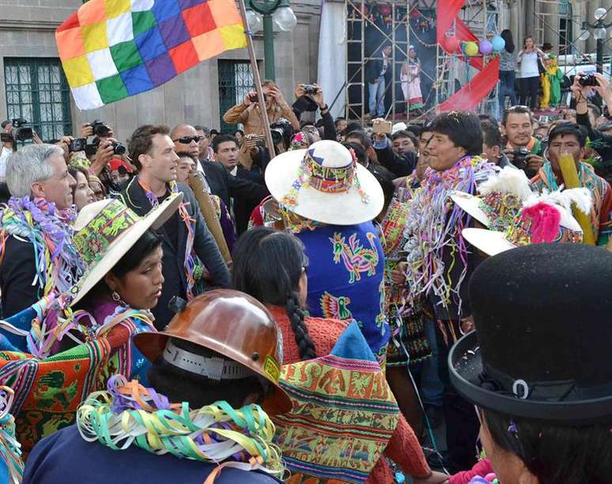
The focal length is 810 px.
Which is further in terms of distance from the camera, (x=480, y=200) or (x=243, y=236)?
(x=480, y=200)

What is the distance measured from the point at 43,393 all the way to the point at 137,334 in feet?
2.41

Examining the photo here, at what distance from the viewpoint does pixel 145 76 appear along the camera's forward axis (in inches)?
255

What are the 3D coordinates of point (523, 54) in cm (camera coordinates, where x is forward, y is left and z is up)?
(2056, -554, 477)

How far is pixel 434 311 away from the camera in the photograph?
5.09 metres

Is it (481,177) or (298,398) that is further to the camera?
(481,177)

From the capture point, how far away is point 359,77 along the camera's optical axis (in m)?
19.2

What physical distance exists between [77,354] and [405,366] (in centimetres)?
280

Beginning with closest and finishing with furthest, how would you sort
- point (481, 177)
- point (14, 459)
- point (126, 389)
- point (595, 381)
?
point (595, 381)
point (126, 389)
point (14, 459)
point (481, 177)

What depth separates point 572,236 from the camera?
351cm

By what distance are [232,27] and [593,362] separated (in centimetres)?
524

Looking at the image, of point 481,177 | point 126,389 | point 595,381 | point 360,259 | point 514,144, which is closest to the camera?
point 595,381

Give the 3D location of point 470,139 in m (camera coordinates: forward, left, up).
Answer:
(4.97, -1.01, 0.63)

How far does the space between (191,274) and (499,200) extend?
1.89m

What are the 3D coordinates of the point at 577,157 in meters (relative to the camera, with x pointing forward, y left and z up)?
(5.95, -2.00, 0.62)

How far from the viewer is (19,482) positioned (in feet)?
8.16

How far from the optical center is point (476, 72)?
71.3ft

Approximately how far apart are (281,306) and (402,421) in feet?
1.95

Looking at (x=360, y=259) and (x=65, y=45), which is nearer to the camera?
(x=360, y=259)

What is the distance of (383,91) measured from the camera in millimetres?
19141

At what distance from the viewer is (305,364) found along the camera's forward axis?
2.61 metres

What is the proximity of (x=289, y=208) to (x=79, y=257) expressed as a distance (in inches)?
41.1

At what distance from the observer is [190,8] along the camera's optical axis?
20.5 ft
